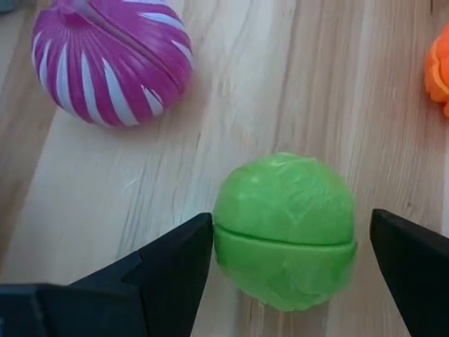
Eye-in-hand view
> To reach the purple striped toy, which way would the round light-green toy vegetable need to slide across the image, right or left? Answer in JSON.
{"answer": "left"}
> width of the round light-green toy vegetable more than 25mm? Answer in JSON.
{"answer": true}
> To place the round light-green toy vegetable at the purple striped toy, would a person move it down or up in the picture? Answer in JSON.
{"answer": "up"}
